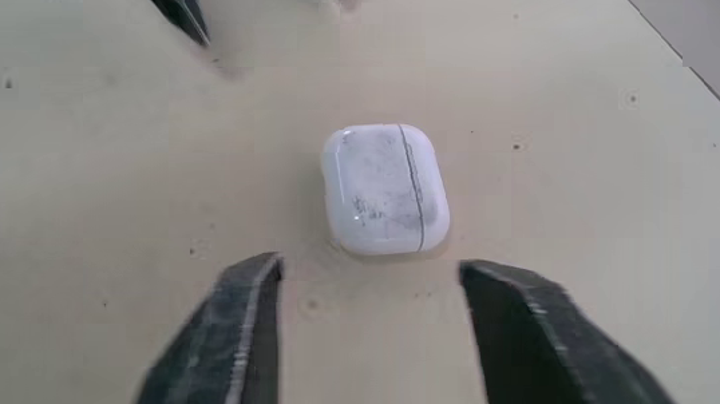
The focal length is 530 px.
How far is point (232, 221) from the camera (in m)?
0.19
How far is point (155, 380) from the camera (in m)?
0.06
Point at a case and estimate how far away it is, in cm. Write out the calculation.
Position in the image: (383, 189)
Endpoints: (325, 196), (443, 183)
Size in pixels = sqrt((443 - 325)^2 + (196 - 183)^2) = 119 px
Actual size ≈ 4.5 cm
Depth = focal length * actual size / size in pixels = 530 * 4.5 / 119 = 20.0 cm
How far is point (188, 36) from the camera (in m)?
0.22
